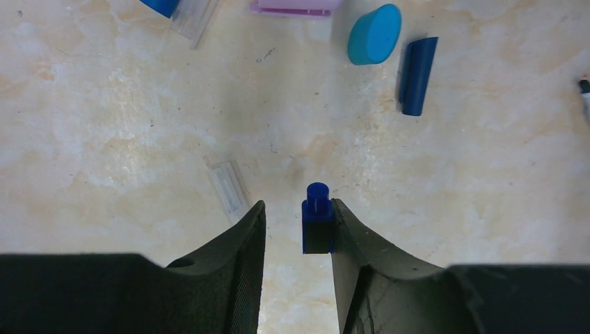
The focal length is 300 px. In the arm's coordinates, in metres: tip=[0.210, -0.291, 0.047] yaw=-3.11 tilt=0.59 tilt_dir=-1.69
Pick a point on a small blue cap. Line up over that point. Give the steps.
Small blue cap: at (378, 26)
Where the gripper would land: (299, 206)
Offset right in the image ≈ 0.036 m
Offset up in the image ≈ 0.083 m
Image right, in the arm's axes = (cos(yaw), sin(yaw)) = (cos(-3.11), sin(-3.11)) = (-1.000, -0.032)
Image up, in the arm's axes = (-sin(yaw), cos(yaw)) = (0.032, -1.000)
Move = offset right × image right + offset up × image up = 0.036 × (-1.000, -0.032) + 0.083 × (0.032, -1.000) = (-0.033, -0.084) m
Target = tip + move = (0.210, -0.291) + (-0.033, -0.084) = (0.177, -0.375) m
Distance to move = √((-0.033)² + (-0.084)²) = 0.090 m
Lined up before moving (within 0.02 m)? 0.090 ≥ 0.02, so no
